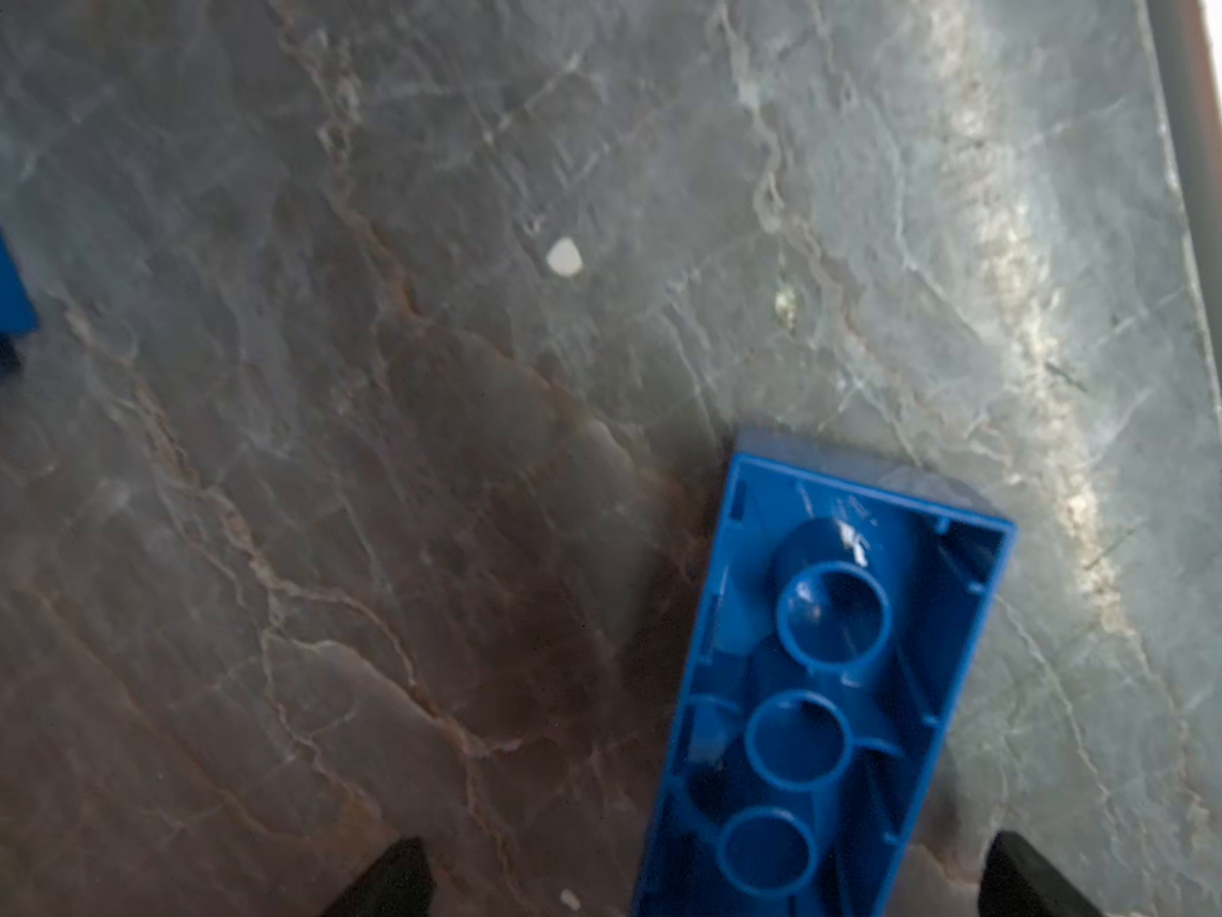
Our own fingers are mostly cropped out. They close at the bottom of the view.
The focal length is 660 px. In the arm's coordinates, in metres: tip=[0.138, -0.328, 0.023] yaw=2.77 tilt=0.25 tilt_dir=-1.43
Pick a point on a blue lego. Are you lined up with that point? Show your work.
Blue lego: pixel (774, 886)
Going straight down, the gripper lands at: (700, 878)
Gap right in the picture ≈ 0.011 m
Gap up in the picture ≈ 0.005 m
Picture right, in the arm's axes = (cos(yaw), sin(yaw)) = (cos(2.77), sin(2.77)) = (-0.932, 0.363)
Picture up, in the arm's axes = (-sin(yaw), cos(yaw)) = (-0.363, -0.932)
Move = gap right · picture right + gap up · picture up = 0.011 · (-0.932, 0.363) + 0.005 · (-0.363, -0.932) = (-0.012, -0.001) m
Goal = tip + move = (0.138, -0.328) + (-0.012, -0.001) = (0.126, -0.329) m
Distance to move = √((-0.012)² + (-0.001)²) = 0.012 m
Lined up (within 0.02 m)? 0.012 < 0.02, so yes
